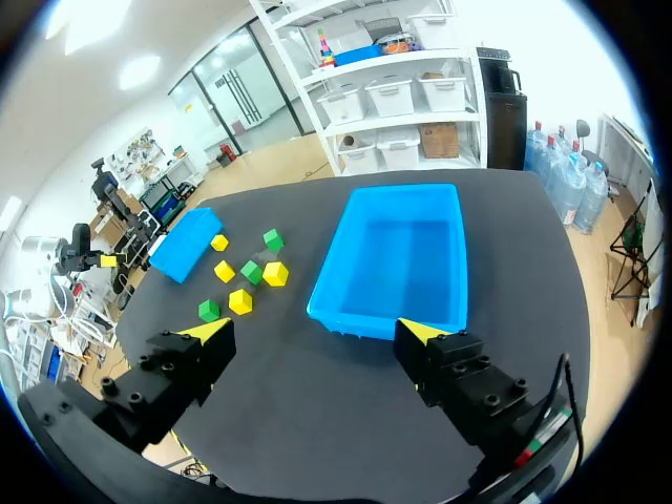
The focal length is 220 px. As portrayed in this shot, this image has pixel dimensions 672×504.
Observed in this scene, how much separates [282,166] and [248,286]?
258.7 cm

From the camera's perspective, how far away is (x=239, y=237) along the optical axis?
21.61 inches

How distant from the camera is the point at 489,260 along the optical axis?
10.18 inches

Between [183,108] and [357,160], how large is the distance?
4.197 m

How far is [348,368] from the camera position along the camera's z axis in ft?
0.808

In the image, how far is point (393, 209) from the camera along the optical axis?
35.6cm

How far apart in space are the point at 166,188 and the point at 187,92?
1.977 m

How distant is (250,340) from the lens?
325mm

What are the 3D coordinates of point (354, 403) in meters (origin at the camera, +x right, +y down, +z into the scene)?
(0.037, 0.187, 0.211)

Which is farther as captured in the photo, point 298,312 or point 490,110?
point 490,110

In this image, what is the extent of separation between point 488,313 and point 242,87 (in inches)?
159.66

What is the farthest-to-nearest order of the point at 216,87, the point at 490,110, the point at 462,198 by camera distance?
the point at 216,87, the point at 490,110, the point at 462,198

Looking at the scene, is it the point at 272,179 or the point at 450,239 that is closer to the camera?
the point at 450,239

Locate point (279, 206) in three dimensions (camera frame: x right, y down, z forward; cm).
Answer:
(-11.4, -10.3, 57.5)

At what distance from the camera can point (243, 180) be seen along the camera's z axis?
299.8 cm

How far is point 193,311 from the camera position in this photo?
424mm

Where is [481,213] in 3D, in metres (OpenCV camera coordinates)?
(0.279, -0.056, 0.317)

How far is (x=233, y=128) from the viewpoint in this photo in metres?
3.526

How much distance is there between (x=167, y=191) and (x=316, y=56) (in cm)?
373.2

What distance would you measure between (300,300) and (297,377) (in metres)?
0.124

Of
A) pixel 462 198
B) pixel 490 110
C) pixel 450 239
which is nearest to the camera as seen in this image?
pixel 450 239

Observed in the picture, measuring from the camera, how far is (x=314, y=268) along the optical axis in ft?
1.254

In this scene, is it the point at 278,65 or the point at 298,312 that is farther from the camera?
the point at 278,65
